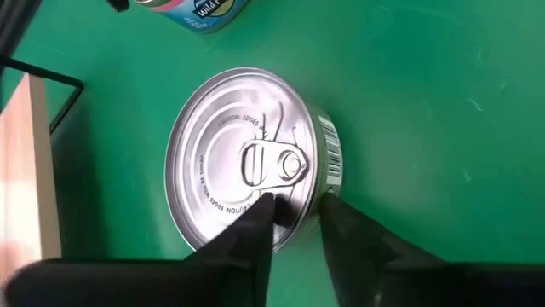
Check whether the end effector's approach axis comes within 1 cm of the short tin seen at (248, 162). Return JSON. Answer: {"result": false}
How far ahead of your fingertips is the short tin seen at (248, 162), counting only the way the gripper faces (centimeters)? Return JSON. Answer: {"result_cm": 1.0}
